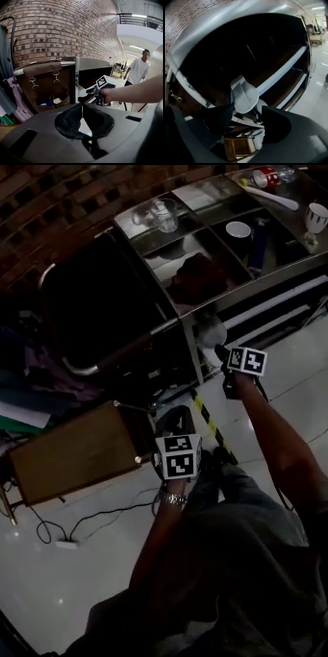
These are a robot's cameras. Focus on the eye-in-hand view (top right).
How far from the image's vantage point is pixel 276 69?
0.792ft

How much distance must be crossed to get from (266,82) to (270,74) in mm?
54

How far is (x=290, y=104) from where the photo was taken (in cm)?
50.5

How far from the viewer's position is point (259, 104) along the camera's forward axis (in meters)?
0.421

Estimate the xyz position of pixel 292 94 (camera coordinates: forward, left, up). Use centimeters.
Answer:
(34.8, -42.7, -12.1)

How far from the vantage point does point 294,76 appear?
0.438m

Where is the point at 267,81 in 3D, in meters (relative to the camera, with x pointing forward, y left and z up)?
(0.230, -0.103, -0.001)

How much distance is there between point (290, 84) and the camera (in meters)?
0.404

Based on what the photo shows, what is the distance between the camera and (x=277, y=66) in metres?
0.264

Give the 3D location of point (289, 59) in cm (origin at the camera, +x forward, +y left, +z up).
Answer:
(24.0, -27.5, 14.6)

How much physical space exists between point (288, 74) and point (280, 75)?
0.447 meters

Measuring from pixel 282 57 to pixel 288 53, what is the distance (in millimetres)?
81

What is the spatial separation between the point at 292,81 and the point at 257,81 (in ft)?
1.505

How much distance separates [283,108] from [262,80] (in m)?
0.612

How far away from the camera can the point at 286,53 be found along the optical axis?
309 millimetres

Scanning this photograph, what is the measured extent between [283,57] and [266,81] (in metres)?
0.267

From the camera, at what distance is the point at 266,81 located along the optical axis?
0.229 metres

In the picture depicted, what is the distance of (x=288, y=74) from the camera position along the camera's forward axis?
0.496 metres
